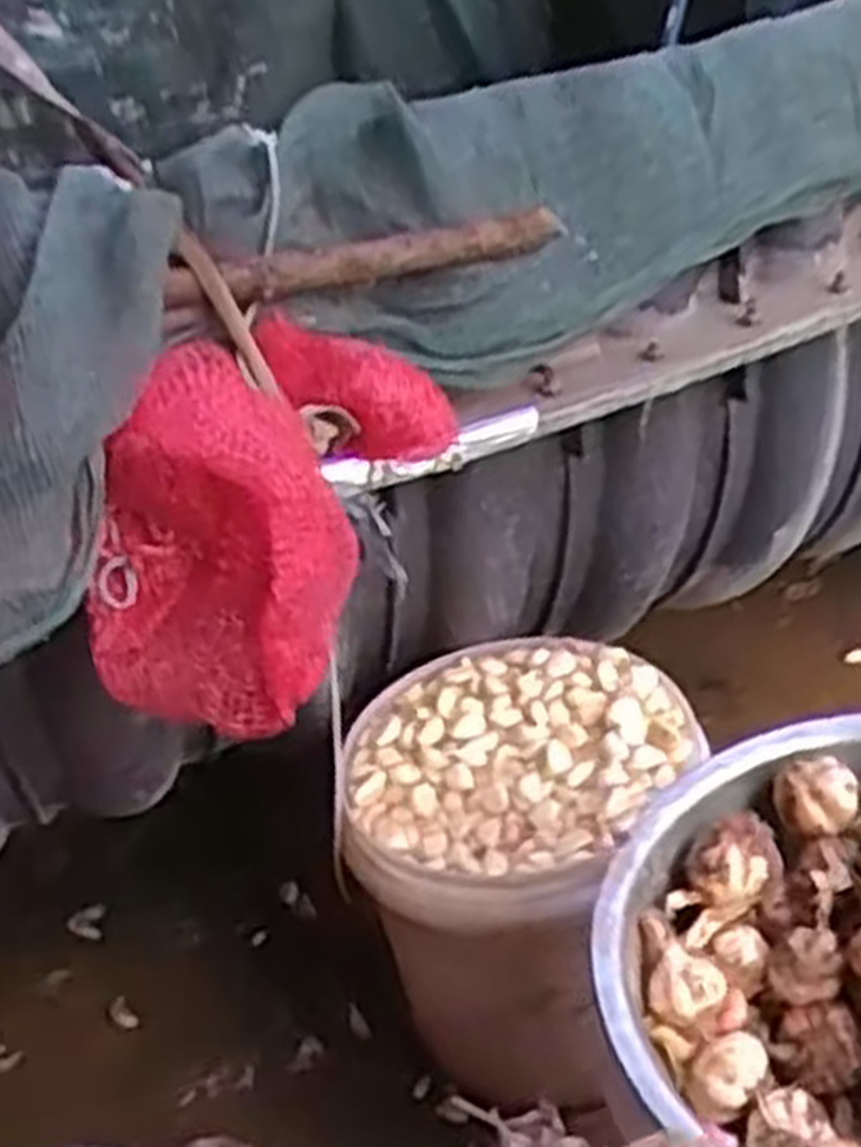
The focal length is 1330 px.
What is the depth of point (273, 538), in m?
0.70
